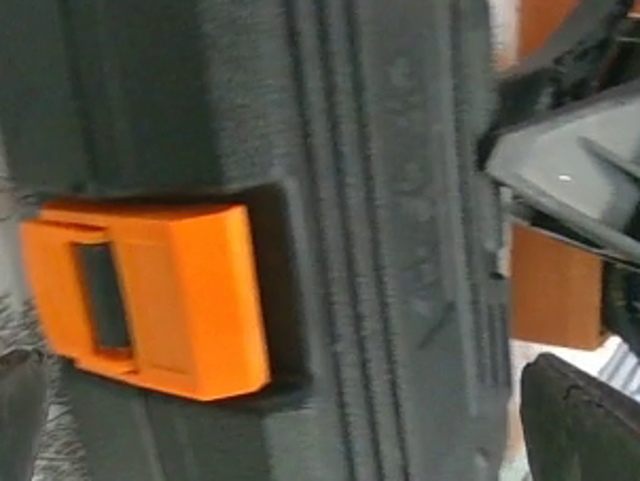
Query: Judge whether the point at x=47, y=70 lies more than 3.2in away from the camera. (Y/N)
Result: Y
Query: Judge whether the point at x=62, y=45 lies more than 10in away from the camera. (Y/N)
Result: N
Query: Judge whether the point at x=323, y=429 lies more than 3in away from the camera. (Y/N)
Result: Y
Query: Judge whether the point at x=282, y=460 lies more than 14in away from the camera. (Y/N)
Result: N
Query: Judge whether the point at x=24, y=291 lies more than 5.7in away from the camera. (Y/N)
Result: Y
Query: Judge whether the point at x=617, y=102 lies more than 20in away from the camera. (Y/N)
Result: N
